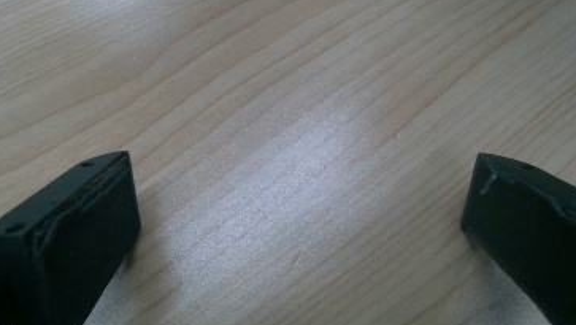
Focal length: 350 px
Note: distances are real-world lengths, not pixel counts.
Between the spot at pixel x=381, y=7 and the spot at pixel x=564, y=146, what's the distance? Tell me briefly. About 79 millimeters, straight-line.
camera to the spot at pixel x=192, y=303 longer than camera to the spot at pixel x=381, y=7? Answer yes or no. No.
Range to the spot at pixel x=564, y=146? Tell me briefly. Estimated at 112 millimeters.
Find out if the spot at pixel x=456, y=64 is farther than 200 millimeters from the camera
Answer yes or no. No.
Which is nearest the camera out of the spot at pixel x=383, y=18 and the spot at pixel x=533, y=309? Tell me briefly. The spot at pixel x=533, y=309 is closest.
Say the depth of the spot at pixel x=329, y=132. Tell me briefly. I'd say 111 millimeters.
